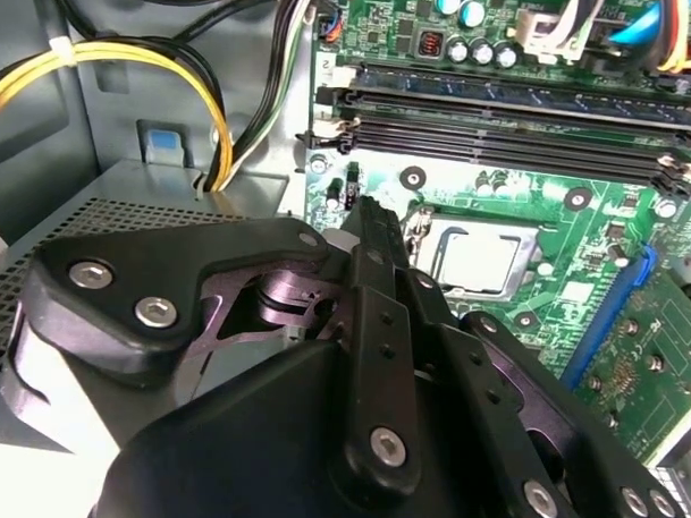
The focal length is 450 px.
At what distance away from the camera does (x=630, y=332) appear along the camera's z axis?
0.21 meters

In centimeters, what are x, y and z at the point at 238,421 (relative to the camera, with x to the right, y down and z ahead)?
(-1.5, 2.3, 6.4)

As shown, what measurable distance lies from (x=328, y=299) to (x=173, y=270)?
0.152ft

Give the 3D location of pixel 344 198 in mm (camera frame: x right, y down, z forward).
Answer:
(-1, -28, 211)

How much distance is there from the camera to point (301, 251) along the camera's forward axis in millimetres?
107

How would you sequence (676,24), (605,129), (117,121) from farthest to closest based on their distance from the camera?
(117,121) → (605,129) → (676,24)

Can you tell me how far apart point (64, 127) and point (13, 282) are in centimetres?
9.1

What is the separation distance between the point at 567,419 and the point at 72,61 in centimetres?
15.6

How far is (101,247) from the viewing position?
76mm

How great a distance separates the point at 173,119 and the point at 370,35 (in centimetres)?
10.2

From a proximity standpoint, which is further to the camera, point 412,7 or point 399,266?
point 412,7

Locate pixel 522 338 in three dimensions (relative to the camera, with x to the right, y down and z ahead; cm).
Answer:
(10.1, 4.5, 25.7)

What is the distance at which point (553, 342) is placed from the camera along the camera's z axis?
256 mm

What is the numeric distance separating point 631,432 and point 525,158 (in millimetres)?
134

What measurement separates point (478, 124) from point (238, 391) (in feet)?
0.52

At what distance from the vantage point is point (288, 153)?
0.21m

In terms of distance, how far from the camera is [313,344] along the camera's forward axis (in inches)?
3.48

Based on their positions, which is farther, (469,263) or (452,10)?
(469,263)

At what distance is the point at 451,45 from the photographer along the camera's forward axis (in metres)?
0.16

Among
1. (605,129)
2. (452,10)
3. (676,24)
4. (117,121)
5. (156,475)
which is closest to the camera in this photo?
(156,475)

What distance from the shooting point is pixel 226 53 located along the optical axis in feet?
0.63

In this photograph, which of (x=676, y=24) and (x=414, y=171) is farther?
(x=414, y=171)

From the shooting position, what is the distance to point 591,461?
87 mm
